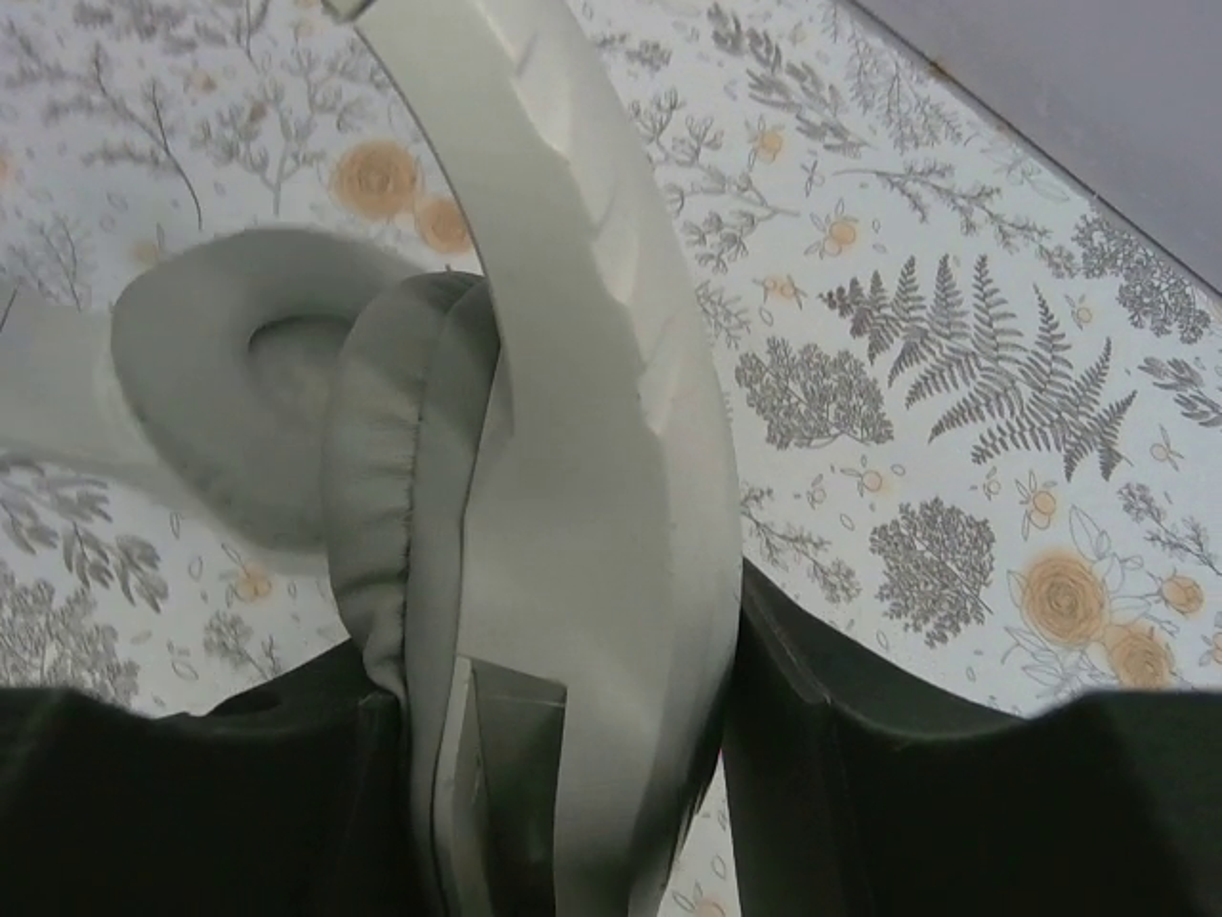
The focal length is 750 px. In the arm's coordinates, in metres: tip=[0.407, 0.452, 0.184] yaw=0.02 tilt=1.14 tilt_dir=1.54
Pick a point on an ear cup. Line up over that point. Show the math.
Ear cup: at (405, 402)
Going straight down, the gripper lands at: (604, 563)
Error right in the image ≈ -0.029 m
Error up in the image ≈ 0.009 m
Image right, in the arm's axes = (cos(yaw), sin(yaw)) = (cos(0.02), sin(0.02)) = (1.000, 0.020)
Image up, in the arm's axes = (-sin(yaw), cos(yaw)) = (-0.020, 1.000)
Move = error right * image right + error up * image up = -0.029 * (1.000, 0.020) + 0.009 * (-0.020, 1.000) = (-0.029, 0.008) m
New position = tip + move = (0.407, 0.452) + (-0.029, 0.008) = (0.378, 0.460) m
Length of the move = sqrt((-0.029)^2 + 0.008^2) = 0.030 m
Lined up to begin with (within 0.02 m)? 0.030 >= 0.02, so no
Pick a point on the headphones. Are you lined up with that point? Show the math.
Headphones: at (506, 472)
Going straight down, the gripper lands at: (604, 563)
Error right in the image ≈ -0.017 m
Error up in the image ≈ -0.002 m
Image right, in the arm's axes = (cos(yaw), sin(yaw)) = (cos(0.02), sin(0.02)) = (1.000, 0.020)
Image up, in the arm's axes = (-sin(yaw), cos(yaw)) = (-0.020, 1.000)
Move = error right * image right + error up * image up = -0.017 * (1.000, 0.020) + (-0.002) * (-0.020, 1.000) = (-0.017, -0.002) m
New position = tip + move = (0.407, 0.452) + (-0.017, -0.002) = (0.390, 0.450) m
Length of the move = sqrt((-0.017)^2 + (-0.002)^2) = 0.017 m
Lined up (within 0.02 m)? 0.017 < 0.02, so yes
